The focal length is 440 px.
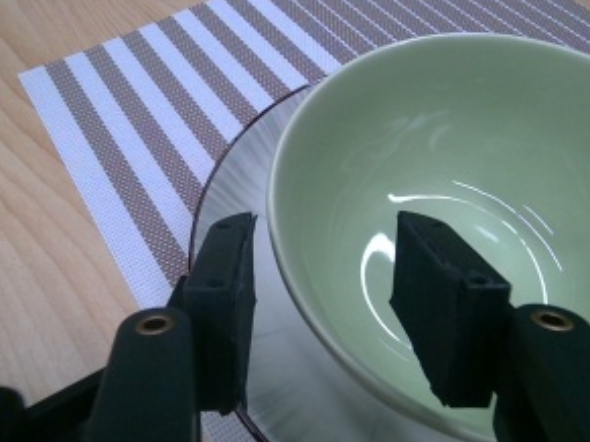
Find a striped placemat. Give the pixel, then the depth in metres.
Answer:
(144,106), 0.229 metres

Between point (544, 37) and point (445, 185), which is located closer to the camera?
point (445, 185)

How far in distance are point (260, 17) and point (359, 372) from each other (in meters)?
0.244

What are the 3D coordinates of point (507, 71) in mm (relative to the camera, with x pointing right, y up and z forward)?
(73, 51, 150)

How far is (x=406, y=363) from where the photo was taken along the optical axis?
0.499 feet

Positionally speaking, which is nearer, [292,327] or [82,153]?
[292,327]

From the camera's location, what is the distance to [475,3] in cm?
27.3

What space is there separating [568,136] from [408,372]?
0.324 feet

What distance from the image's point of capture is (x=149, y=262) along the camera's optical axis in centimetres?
18.4

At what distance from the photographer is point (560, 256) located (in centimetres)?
16.4

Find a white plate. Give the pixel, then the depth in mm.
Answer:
[286, 380], 148 mm

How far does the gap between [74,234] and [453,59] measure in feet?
0.548

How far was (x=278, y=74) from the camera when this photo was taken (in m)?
0.240

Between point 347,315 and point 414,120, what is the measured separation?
75 millimetres

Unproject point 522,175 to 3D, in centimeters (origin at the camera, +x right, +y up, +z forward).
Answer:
(8.6, 1.7, 16.8)

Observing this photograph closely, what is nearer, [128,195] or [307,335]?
[307,335]

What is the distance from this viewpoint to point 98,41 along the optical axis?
10.06 inches

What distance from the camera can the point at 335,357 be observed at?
7.8 cm

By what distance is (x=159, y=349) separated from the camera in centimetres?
6.2

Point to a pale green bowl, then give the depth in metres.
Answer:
(509, 144), 0.165 metres
